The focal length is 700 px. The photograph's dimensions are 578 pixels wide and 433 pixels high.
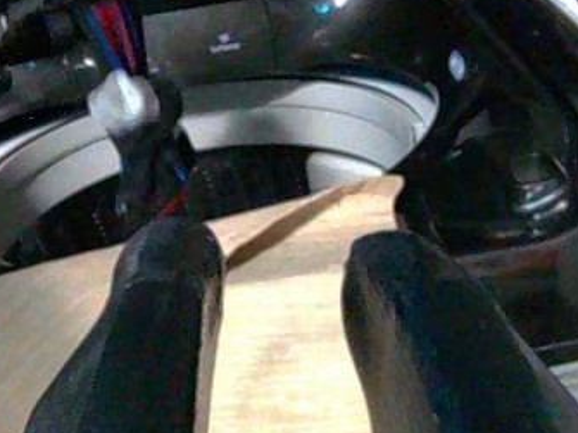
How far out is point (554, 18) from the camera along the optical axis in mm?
433

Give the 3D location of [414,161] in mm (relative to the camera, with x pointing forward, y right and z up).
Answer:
(420, 74, 33)

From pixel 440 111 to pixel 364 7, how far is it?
0.602 feet

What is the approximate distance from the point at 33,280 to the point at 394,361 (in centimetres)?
27.6

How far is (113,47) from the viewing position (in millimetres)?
354

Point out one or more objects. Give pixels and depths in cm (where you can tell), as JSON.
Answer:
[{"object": "drum", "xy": [366, 118], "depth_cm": 69.3}, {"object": "tan cloth", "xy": [7, 426]}, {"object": "open black washer", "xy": [539, 176], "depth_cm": 35.0}]

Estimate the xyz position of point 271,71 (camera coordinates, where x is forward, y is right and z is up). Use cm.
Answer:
(67.3, -1.9, 14.2)

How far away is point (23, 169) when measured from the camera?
69.6cm

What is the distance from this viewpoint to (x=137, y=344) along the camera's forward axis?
69mm

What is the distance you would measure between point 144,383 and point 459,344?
3.2cm

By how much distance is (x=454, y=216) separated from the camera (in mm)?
350

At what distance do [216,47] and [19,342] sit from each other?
0.42 metres

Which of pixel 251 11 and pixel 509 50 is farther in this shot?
pixel 251 11

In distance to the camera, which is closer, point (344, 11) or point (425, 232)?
point (425, 232)

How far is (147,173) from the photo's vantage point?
398 mm

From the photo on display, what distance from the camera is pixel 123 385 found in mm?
64

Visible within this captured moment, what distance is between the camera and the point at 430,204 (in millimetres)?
368

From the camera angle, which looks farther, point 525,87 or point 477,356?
point 525,87
